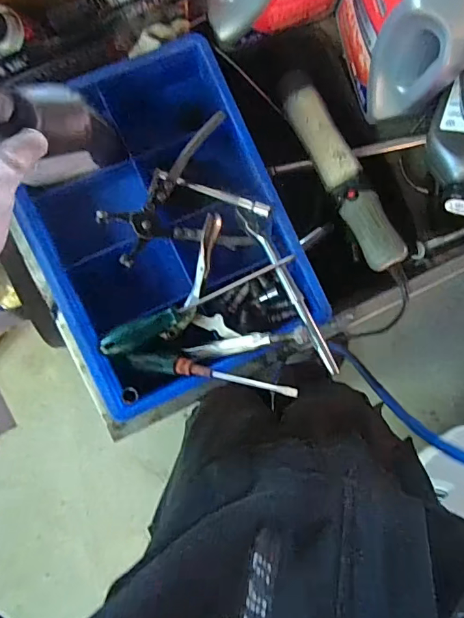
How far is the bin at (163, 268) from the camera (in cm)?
54.0
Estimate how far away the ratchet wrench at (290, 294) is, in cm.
52.0
